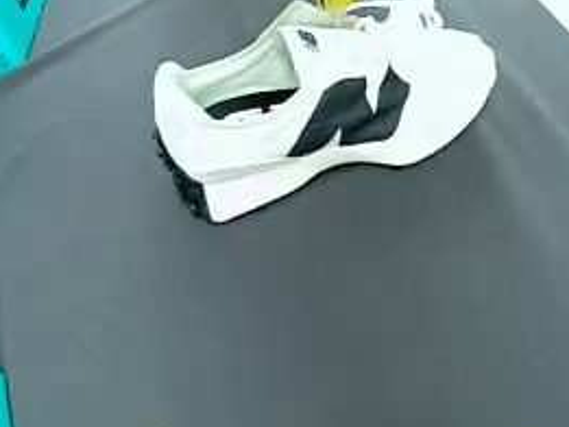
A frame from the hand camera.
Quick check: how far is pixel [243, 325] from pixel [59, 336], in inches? Roughly 5.8 in.
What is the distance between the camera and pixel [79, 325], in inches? Pixel [79, 325] sits about 12.7 in away.
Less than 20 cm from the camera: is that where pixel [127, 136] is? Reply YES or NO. NO
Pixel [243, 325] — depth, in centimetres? Close to 30.9 cm.
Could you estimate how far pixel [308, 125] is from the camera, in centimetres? The depth is 30.4 cm.
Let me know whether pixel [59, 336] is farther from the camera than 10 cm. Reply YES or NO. YES
